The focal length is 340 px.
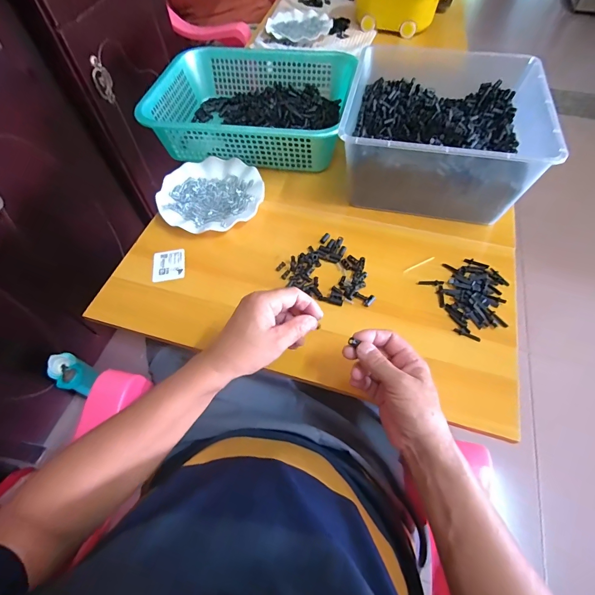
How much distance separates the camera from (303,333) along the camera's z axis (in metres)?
0.378

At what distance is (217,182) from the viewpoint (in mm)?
631

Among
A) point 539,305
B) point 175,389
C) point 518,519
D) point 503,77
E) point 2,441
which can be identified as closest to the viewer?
point 175,389

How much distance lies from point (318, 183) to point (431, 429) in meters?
0.469

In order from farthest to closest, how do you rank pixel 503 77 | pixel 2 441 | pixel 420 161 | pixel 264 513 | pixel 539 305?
pixel 539 305 > pixel 2 441 > pixel 503 77 > pixel 420 161 > pixel 264 513

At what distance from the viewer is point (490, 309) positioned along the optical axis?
476 mm

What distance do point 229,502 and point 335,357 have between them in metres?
0.217

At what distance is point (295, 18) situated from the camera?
38.79 inches

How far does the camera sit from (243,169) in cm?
63.8

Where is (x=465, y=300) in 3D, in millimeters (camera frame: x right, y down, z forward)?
(237, 4, 482)

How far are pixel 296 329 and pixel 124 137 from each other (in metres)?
0.742

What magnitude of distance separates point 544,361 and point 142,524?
81.31 inches

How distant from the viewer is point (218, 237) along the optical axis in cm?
56.7

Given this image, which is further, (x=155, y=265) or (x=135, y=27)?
(x=135, y=27)

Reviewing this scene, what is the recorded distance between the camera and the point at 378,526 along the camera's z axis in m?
0.364

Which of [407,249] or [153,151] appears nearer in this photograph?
[407,249]

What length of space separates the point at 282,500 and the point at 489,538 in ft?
0.610

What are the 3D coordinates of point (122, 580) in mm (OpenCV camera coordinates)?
(-117, 189, 229)

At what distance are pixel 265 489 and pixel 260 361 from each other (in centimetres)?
11.8

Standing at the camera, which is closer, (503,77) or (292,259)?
(292,259)

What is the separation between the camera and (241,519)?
289 mm

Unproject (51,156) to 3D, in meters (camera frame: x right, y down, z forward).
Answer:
(-0.500, -0.286, 0.693)

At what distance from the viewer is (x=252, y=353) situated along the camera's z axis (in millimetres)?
343
